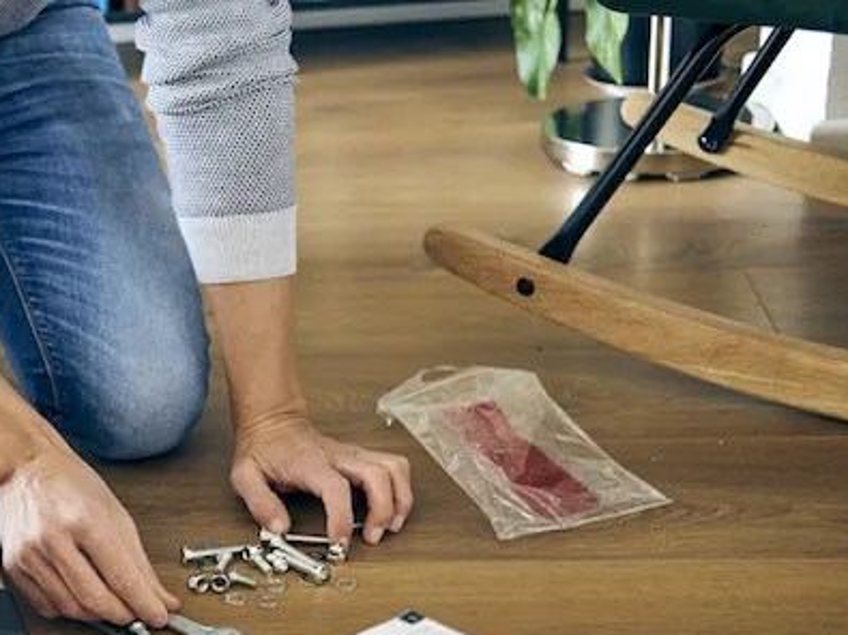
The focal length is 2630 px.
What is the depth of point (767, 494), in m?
1.55
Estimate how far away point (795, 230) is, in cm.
197.2
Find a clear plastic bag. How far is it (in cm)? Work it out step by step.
Pixel: (514, 451)
Edge pixels: (396, 387), (655, 507)
Size in pixels = √((655 - 396)² + (507 - 387)²) = 285 px
Real size ≈ 17.5 cm
Depth = focal length × real size / size in pixels = 2630 × 17.5 / 285 = 161.5 cm
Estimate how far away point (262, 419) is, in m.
1.58
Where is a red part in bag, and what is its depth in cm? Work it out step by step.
Pixel: (522, 462)
Edge pixels: (456, 410), (582, 511)
Size in pixels = √((582 - 456)² + (511 - 410)²) = 161 px
Real size ≈ 9.8 cm
Depth = focal length × real size / size in pixels = 2630 × 9.8 / 161 = 160.1 cm
